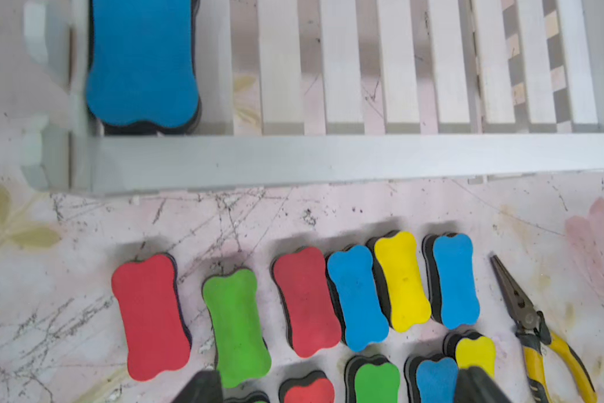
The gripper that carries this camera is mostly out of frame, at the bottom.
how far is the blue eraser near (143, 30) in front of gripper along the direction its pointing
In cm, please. 9 centimeters
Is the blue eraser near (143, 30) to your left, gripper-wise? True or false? true
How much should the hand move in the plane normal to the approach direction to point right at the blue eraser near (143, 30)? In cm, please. left by 7 centimeters, up by 7 centimeters
